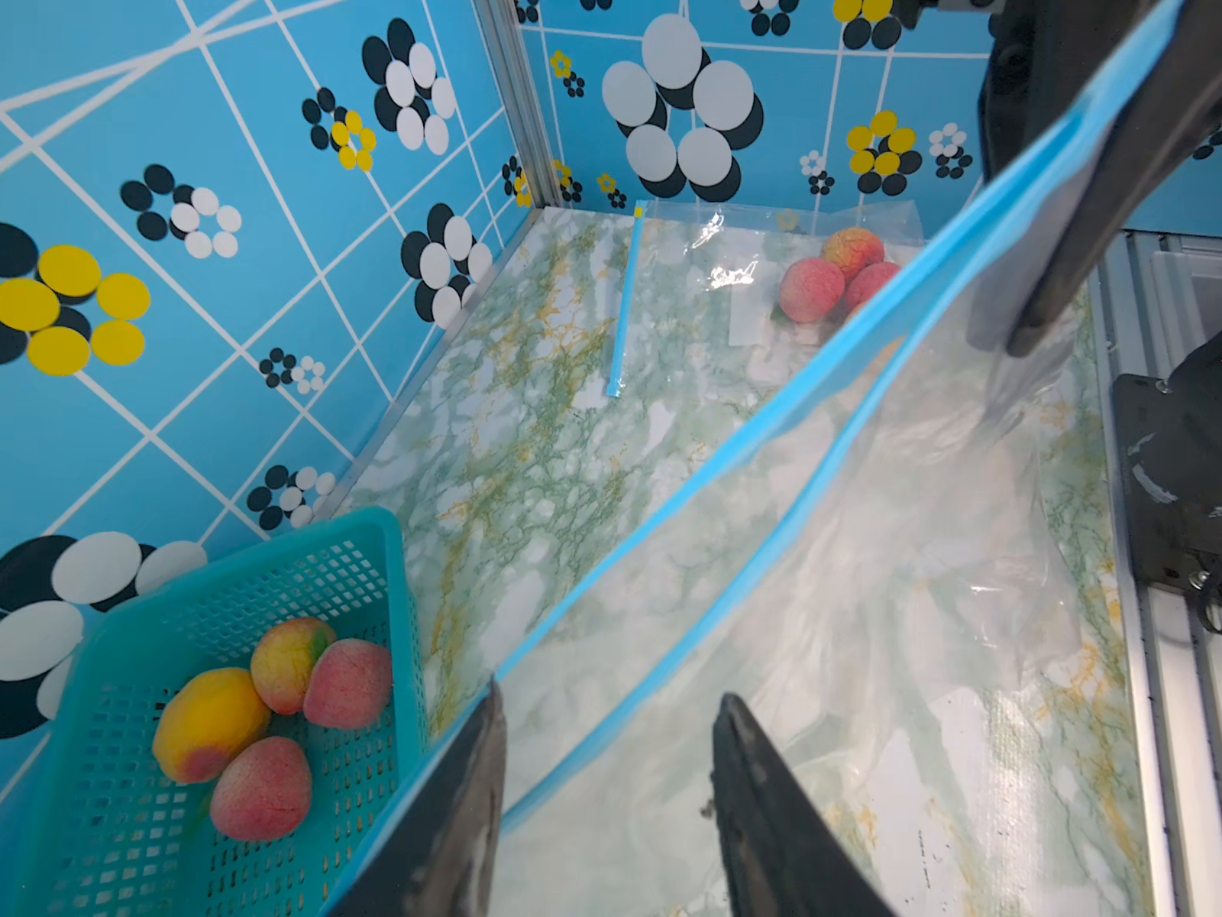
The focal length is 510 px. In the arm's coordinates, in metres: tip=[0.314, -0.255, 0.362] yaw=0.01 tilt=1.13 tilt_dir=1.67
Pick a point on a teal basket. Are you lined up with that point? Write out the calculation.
Teal basket: at (351, 556)
Where the gripper would land if lowered straight down: (688, 819)
Gap right in the image: about -0.274 m
Gap up in the image: about 0.177 m
Image right, in the arm's axes = (cos(yaw), sin(yaw)) = (cos(0.01), sin(0.01)) = (1.000, 0.010)
Image up, in the arm's axes = (-sin(yaw), cos(yaw)) = (-0.010, 1.000)
Move = gap right * image right + gap up * image up = -0.274 * (1.000, 0.010) + 0.177 * (-0.010, 1.000) = (-0.276, 0.174) m
Target = tip + move = (0.314, -0.255) + (-0.276, 0.174) = (0.038, -0.081) m
Distance to move = sqrt((-0.276)^2 + 0.174^2) = 0.326 m
Lined up (within 0.02 m)? 0.326 >= 0.02, so no
